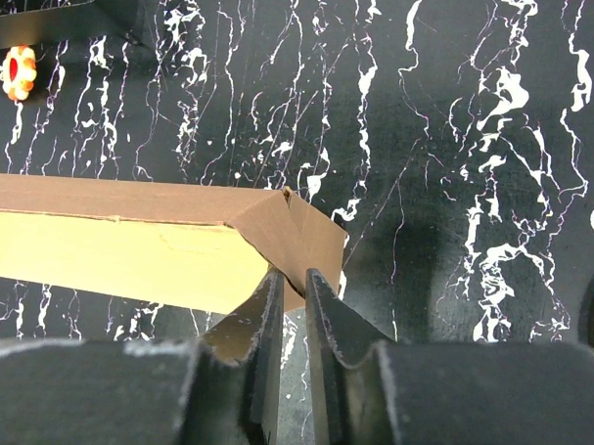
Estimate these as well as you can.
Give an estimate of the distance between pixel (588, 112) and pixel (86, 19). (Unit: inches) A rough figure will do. 19 in.
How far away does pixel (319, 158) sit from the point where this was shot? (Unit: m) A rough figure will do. 0.37 m.
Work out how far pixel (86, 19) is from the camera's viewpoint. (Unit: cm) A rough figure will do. 39 cm.
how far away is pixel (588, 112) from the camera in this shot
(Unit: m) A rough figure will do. 0.31 m.
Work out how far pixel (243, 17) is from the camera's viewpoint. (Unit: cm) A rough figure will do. 40 cm.
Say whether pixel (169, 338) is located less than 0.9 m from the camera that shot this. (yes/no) Yes.
